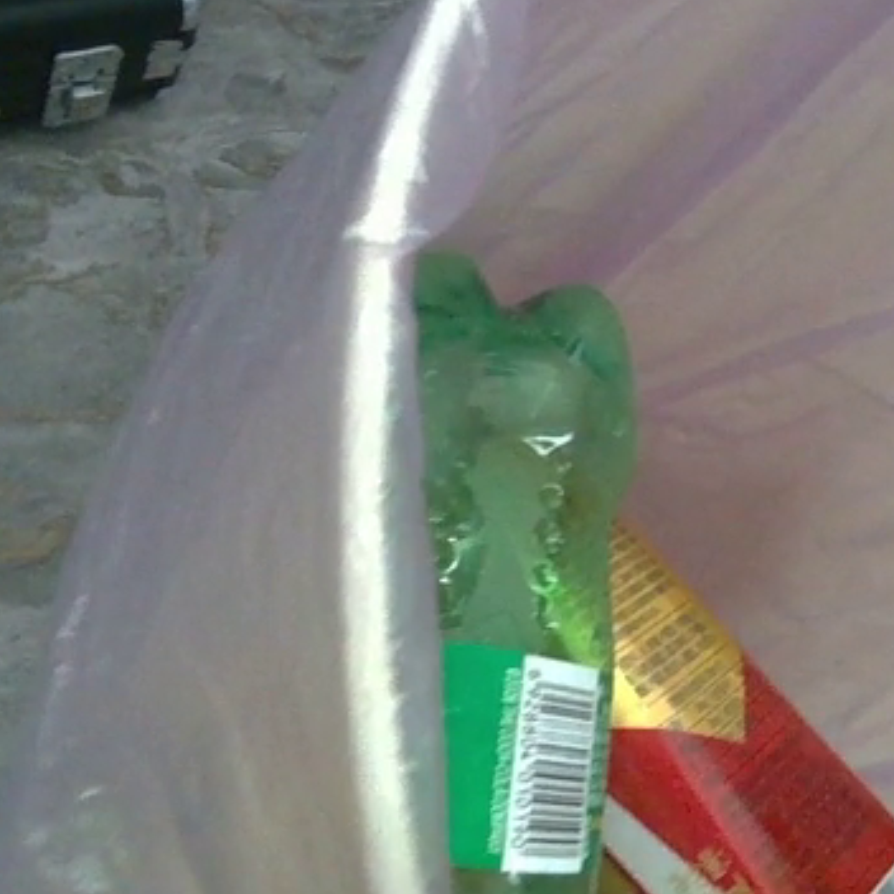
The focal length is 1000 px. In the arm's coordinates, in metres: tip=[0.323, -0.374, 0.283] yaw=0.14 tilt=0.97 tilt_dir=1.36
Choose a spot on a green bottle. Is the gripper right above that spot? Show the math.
Green bottle: at (524, 628)
Where the gripper would land: (49, 890)
Error right in the image ~ 0.040 m
Error up in the image ~ 0.035 m
Image right, in the arm's axes = (cos(yaw), sin(yaw)) = (cos(0.14), sin(0.14)) = (0.990, 0.140)
Image up, in the arm's axes = (-sin(yaw), cos(yaw)) = (-0.140, 0.990)
Move = error right * image right + error up * image up = 0.040 * (0.990, 0.140) + 0.035 * (-0.140, 0.990) = (0.035, 0.040) m
Target = tip + move = (0.323, -0.374) + (0.035, 0.040) = (0.358, -0.334) m
Distance to move = sqrt(0.035**2 + 0.040**2) = 0.053 m
Lined up (within 0.02 m)? 0.053 >= 0.02, so no
